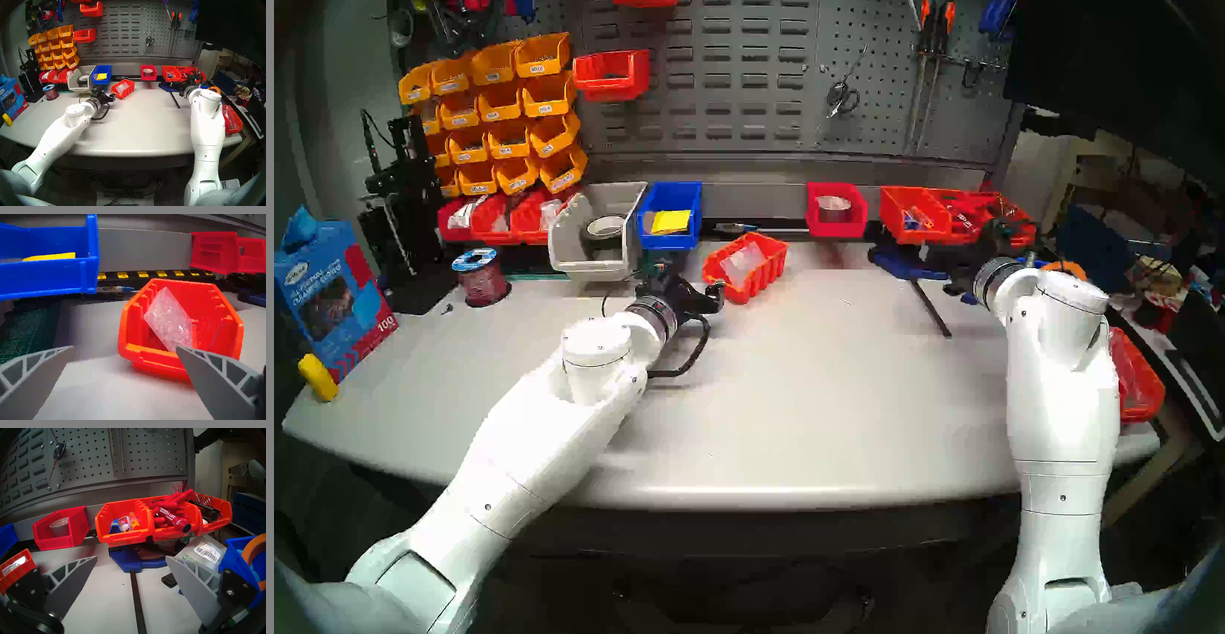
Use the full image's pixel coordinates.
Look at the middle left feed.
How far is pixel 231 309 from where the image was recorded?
15.0 centimetres

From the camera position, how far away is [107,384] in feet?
0.51

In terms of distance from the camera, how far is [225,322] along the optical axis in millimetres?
137

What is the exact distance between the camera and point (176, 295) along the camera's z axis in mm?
264

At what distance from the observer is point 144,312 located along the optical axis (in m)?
0.19

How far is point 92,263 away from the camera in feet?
0.39

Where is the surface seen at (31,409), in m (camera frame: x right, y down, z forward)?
(-0.049, 0.046, 0.067)

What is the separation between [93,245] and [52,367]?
0.09 m

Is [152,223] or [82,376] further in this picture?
[152,223]

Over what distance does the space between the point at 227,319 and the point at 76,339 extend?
0.621 ft

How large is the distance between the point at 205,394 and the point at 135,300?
0.348 feet

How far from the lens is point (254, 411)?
5.0cm

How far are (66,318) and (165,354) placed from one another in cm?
20.6

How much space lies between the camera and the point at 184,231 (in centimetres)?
46.5

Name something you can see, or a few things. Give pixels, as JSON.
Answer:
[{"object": "orange-red ribbed tool box", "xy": [181, 370]}]

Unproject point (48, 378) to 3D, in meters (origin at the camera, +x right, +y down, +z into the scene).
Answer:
(-0.047, 0.035, 0.081)

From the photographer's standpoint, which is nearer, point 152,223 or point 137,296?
point 137,296

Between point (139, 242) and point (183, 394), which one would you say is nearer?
point (183, 394)
